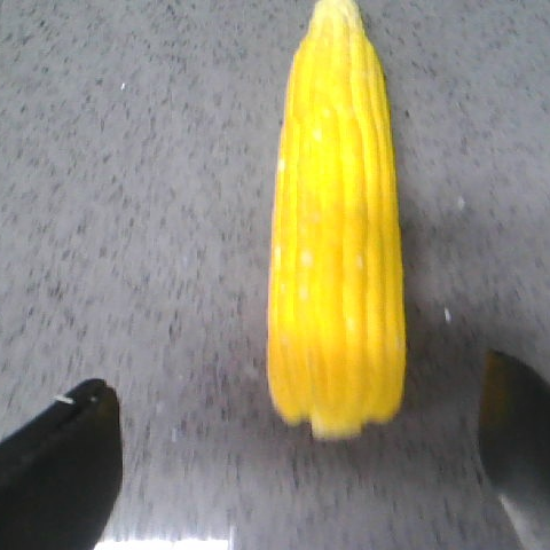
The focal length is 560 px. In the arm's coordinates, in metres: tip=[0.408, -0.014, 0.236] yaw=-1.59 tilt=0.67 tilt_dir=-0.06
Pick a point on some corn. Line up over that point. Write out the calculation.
Corn: pixel (336, 277)
Going straight down, the gripper lands at: (298, 428)
Offset right in the picture ≈ 0.013 m
Offset up in the picture ≈ 0.050 m
Picture right, in the arm's axes = (cos(yaw), sin(yaw)) = (cos(-1.59), sin(-1.59)) = (-0.019, -1.000)
Picture up, in the arm's axes = (-sin(yaw), cos(yaw)) = (1.000, -0.019)
Move = offset right × picture right + offset up × picture up = 0.013 × (-0.019, -1.000) + 0.050 × (1.000, -0.019) = (0.050, -0.014) m
Goal = tip + move = (0.408, -0.014) + (0.050, -0.014) = (0.458, -0.028) m
Distance to move = √(0.050² + (-0.014)²) = 0.052 m
Lined up already (within 0.02 m)? 0.052 ≥ 0.02, so no
